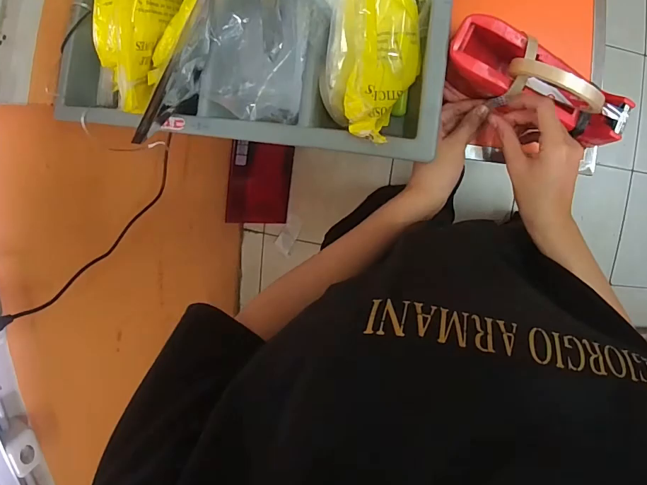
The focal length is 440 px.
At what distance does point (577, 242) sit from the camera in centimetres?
36.0

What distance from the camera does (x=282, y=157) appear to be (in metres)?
1.449

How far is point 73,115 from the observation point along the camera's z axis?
1.671ft

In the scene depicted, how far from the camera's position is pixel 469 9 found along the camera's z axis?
1.411 feet

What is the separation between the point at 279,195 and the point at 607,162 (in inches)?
44.48

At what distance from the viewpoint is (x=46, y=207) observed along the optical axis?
2.039 feet

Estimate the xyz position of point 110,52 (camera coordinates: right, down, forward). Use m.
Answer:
(-0.228, -0.182, 0.377)

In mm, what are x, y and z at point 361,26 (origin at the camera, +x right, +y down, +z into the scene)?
(29, -180, 332)

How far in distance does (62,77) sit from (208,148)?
2.314ft

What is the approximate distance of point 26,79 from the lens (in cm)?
43.9

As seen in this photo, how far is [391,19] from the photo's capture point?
38.4 cm

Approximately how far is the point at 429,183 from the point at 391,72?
4.63 inches

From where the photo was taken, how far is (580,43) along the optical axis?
1.320 ft

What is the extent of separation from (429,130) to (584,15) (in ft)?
0.854

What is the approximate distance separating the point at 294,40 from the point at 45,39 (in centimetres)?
36.0

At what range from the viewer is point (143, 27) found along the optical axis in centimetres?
37.3

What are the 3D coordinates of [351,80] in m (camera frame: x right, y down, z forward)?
(0.022, -0.137, 0.350)
